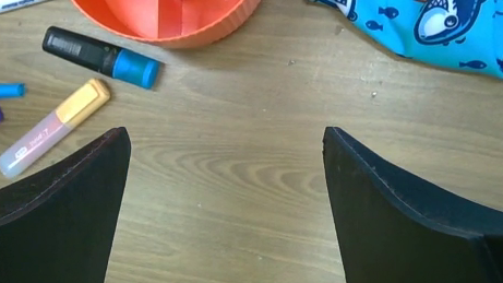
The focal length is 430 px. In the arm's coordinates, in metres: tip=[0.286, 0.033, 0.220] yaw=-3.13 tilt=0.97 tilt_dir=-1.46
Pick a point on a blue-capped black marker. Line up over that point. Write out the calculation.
Blue-capped black marker: pixel (109, 59)
Going straight down, the gripper lands at: (272, 127)
Offset right in the image ≈ -0.133 m
Offset up in the image ≈ 0.059 m
Image right, in the arm's axes = (cos(yaw), sin(yaw)) = (cos(-3.13), sin(-3.13)) = (-1.000, -0.012)
Image up, in the arm's axes = (-sin(yaw), cos(yaw)) = (0.012, -1.000)
Move = offset right * image right + offset up * image up = -0.133 * (-1.000, -0.012) + 0.059 * (0.012, -1.000) = (0.134, -0.057) m
Goal = tip + move = (0.286, 0.033) + (0.134, -0.057) = (0.420, -0.024) m
Distance to move = sqrt(0.134^2 + (-0.057)^2) = 0.146 m
Lined up before the move (within 0.02 m)? 0.146 >= 0.02, so no
